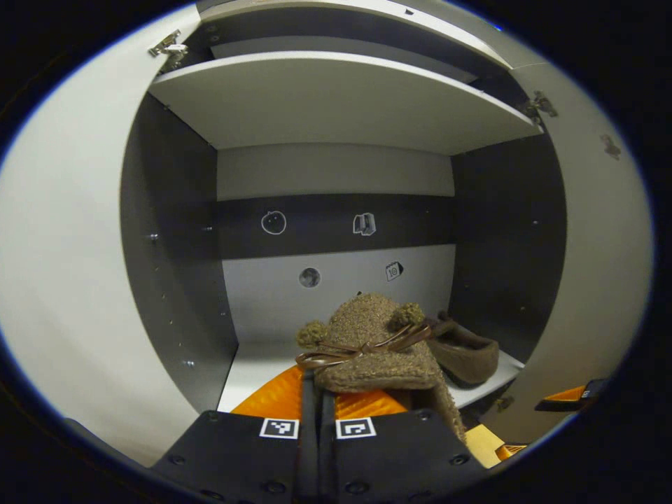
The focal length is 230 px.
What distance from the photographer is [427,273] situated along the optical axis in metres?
0.455

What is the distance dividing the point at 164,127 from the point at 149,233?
0.417 ft

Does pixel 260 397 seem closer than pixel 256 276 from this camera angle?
Yes

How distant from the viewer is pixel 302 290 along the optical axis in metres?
0.411

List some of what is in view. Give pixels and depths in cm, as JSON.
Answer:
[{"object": "fuzzy brown shoe", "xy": [371, 346], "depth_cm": 11.2}]

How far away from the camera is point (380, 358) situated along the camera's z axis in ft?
0.335

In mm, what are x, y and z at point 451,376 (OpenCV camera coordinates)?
(189, 222, 268)

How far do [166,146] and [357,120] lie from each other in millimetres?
259

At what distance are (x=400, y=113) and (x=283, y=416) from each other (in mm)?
367

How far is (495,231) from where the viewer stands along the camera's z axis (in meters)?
0.345

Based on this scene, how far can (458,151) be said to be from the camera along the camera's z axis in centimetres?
38.3

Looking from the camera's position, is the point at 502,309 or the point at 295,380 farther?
the point at 502,309

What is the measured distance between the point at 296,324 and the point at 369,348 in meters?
0.339

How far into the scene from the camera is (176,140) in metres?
0.172

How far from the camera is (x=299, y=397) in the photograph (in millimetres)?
86

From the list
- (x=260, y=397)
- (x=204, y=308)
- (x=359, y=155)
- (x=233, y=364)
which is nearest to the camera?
(x=260, y=397)

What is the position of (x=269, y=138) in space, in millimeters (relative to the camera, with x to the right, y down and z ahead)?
(-112, -225, 331)

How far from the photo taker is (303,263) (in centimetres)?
40.3
